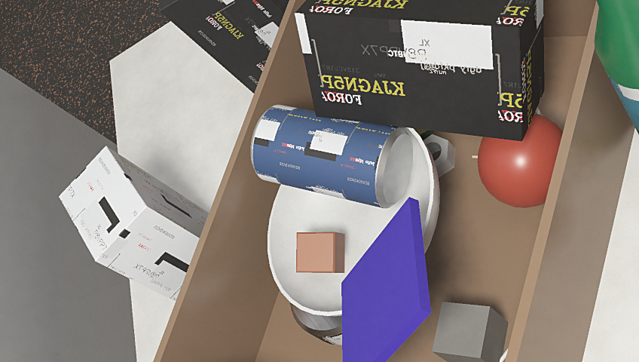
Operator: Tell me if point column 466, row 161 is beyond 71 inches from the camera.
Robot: nope
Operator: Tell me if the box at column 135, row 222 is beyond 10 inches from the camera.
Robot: yep
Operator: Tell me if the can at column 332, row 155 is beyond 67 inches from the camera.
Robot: nope
